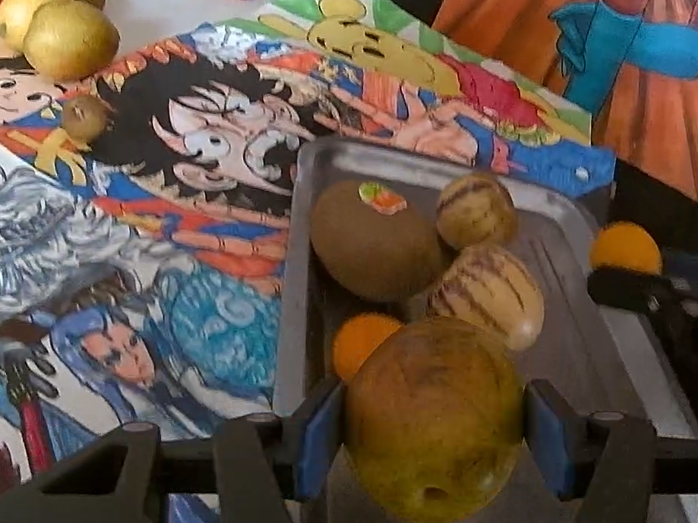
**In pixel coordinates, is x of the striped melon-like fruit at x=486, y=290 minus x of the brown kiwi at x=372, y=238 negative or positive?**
Positive.

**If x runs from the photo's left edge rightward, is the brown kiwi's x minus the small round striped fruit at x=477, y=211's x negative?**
Yes.

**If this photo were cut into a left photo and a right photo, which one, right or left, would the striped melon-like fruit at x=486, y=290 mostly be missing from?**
Left.

